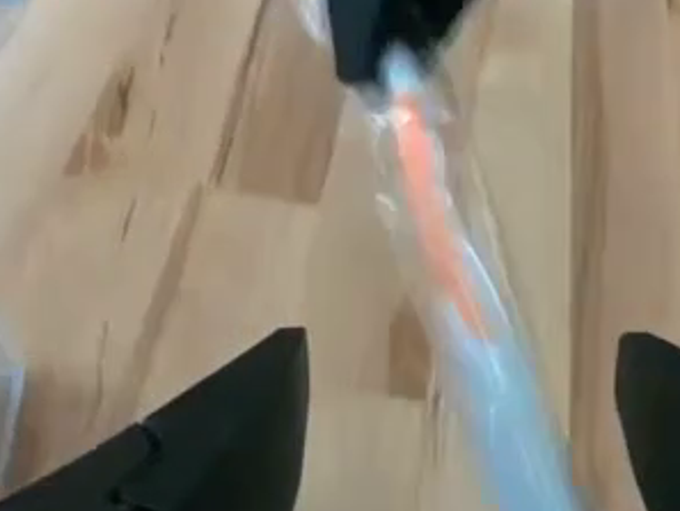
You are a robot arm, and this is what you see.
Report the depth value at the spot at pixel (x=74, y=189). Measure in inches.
Around 10.2 inches.
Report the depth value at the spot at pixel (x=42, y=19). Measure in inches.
Around 11.9 inches.
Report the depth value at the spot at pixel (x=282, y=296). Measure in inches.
Around 9.4 inches.
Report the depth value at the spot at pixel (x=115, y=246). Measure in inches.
Around 9.7 inches.
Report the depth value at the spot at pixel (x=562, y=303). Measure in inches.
Around 9.5 inches.
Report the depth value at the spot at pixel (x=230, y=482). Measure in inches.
Around 2.9 inches.
